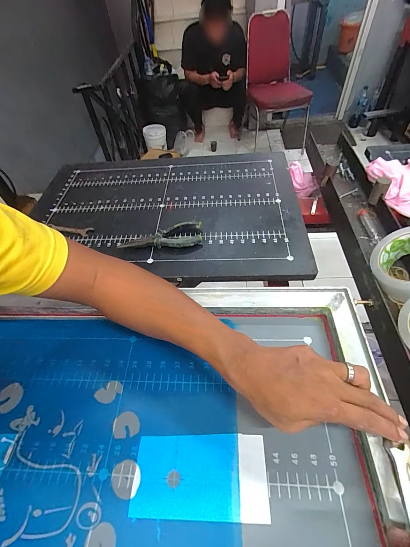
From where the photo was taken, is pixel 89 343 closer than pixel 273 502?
No

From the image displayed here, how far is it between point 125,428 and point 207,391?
106mm

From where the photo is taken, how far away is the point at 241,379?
0.894 feet

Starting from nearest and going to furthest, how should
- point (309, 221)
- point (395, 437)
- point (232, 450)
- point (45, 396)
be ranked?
point (395, 437) → point (232, 450) → point (45, 396) → point (309, 221)

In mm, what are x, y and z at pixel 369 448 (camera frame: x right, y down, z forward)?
(167, 179, 267)

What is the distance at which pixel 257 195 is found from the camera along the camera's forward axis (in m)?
0.569

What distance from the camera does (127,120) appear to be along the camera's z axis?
2.220 meters

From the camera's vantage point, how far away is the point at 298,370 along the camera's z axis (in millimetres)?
270

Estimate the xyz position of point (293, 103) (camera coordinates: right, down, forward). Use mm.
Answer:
(686, -1315, 2024)

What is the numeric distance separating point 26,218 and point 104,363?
0.210m

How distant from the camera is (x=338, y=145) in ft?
2.132

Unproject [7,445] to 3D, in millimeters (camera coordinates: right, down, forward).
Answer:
(-237, 207, 314)

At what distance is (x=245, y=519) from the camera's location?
257 mm

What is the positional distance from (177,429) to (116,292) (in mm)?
180

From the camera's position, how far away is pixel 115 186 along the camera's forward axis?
65.1cm

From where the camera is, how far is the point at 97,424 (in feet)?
1.047

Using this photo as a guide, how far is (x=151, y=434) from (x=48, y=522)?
12.4cm

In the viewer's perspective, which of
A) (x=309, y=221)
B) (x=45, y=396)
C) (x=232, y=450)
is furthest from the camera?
(x=309, y=221)

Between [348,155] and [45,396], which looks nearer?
[45,396]

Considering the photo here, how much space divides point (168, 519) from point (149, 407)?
0.108m

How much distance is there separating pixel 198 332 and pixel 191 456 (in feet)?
0.454

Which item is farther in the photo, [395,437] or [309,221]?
[309,221]

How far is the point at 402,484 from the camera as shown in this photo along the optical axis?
241 millimetres
